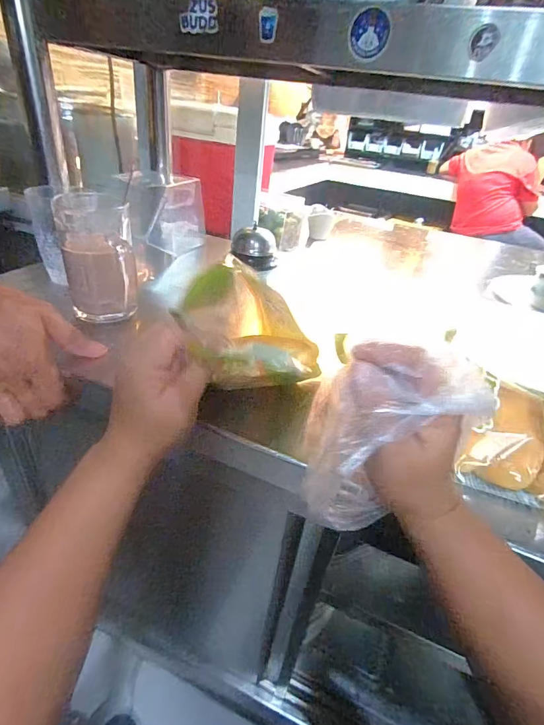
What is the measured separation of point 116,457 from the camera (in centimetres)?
25.7

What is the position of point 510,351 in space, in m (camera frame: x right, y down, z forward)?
(0.368, -0.017, 0.593)

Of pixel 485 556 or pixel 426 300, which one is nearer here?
pixel 485 556

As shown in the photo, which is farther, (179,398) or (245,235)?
(245,235)

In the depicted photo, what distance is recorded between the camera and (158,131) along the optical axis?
0.714 meters

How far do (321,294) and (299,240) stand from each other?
0.972 feet

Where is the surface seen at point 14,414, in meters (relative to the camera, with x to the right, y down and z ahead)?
(-0.244, 0.050, 0.364)

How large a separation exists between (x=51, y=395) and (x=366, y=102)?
0.633 m

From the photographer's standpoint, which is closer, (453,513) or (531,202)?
(453,513)

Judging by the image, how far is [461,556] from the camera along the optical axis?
0.231 m

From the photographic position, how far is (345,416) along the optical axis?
21.9 centimetres

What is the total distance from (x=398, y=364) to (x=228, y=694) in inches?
36.47

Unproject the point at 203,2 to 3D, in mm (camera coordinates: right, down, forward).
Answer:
(-67, -348, 372)

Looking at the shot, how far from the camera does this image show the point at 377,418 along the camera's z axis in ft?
0.706

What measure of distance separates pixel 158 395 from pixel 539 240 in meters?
2.610

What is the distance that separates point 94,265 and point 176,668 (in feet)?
2.910

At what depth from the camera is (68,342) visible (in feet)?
1.240

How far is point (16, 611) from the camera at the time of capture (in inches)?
8.56

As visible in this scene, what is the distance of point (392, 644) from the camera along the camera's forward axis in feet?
2.412

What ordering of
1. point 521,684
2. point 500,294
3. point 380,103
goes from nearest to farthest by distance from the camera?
point 521,684, point 380,103, point 500,294

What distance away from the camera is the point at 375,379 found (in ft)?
0.745

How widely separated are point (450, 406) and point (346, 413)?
58 mm

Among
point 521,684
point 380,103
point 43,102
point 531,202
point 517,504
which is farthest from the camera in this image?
point 531,202
